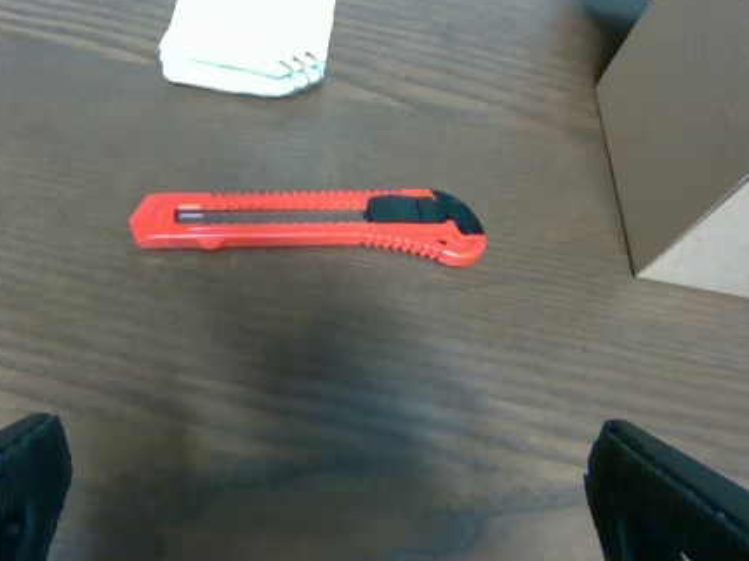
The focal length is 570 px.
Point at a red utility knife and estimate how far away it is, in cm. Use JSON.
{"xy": [419, 223], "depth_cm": 24.0}
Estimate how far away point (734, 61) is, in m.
0.207
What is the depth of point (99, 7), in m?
0.308
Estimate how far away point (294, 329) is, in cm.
21.7
